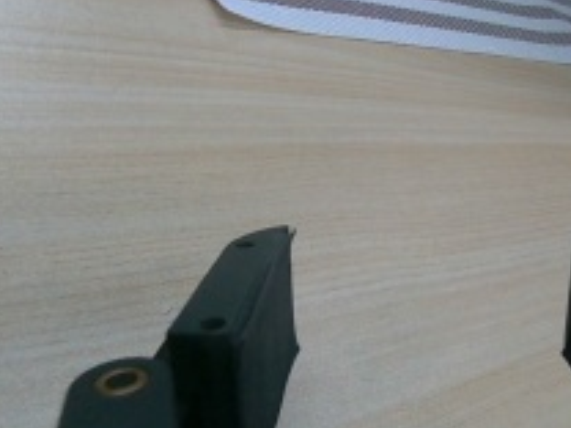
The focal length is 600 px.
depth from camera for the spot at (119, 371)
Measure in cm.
6.9
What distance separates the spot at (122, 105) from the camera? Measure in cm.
16.6
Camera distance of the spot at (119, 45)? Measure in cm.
18.0
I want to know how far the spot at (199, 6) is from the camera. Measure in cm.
20.6
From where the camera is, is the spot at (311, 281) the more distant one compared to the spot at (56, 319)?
yes
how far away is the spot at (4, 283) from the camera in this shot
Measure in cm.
12.5
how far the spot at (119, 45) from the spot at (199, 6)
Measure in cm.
3.8
